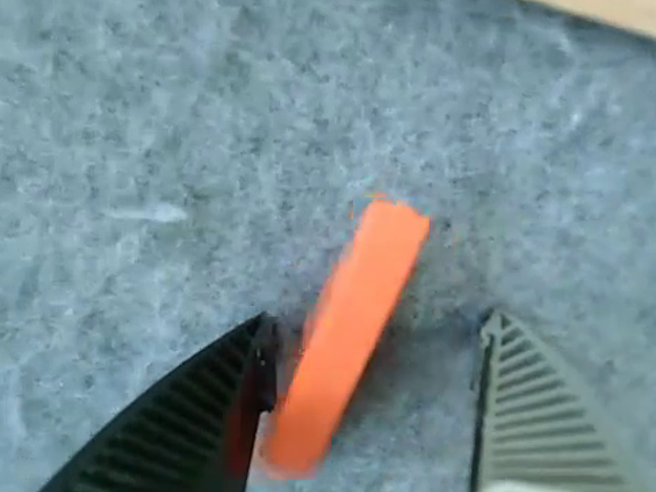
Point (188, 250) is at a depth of 0.112 m.
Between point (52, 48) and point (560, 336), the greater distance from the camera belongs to point (560, 336).
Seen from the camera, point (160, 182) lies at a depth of 0.106 m.
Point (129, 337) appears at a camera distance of 0.120 m.
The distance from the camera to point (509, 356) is 0.107 m.
